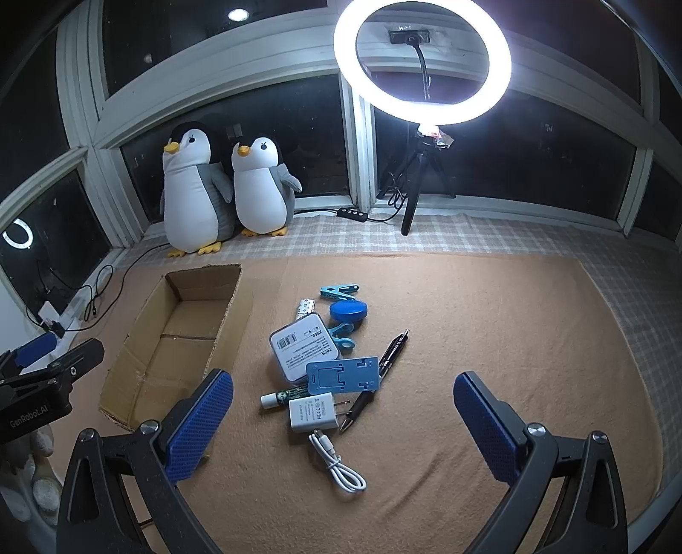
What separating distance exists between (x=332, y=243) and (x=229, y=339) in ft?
0.892

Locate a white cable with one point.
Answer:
[337, 463]

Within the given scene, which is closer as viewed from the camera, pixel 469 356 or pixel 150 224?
pixel 469 356

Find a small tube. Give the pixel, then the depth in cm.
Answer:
(281,397), 26.8 cm

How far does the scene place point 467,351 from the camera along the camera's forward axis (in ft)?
0.981

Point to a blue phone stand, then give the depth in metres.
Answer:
(343, 375), 0.270 metres

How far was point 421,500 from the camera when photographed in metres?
0.187

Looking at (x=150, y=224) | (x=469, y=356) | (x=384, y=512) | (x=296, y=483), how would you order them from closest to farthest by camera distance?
1. (x=384, y=512)
2. (x=296, y=483)
3. (x=469, y=356)
4. (x=150, y=224)

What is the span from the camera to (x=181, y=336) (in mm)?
352

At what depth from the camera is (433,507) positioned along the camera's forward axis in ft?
0.588

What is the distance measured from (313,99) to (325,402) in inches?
21.22

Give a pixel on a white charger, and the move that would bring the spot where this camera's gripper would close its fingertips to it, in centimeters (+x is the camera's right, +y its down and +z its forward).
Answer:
(313, 411), offset (-3.0, 8.0, 11.7)

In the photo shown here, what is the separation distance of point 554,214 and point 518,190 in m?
0.138

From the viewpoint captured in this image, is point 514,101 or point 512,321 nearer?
point 512,321

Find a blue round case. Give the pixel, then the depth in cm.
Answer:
[348, 311], 33.0 cm

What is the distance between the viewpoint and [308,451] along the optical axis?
23.6 cm

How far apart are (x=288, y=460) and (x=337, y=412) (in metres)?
0.076

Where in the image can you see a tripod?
[422,60]

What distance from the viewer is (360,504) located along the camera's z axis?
192 millimetres

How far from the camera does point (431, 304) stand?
0.359 m

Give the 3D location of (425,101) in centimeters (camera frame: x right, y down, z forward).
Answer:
(13.2, -30.9, 31.9)

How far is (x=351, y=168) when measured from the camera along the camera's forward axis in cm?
50.7

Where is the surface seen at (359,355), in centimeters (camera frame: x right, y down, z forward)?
(2.1, 7.3, 31.4)
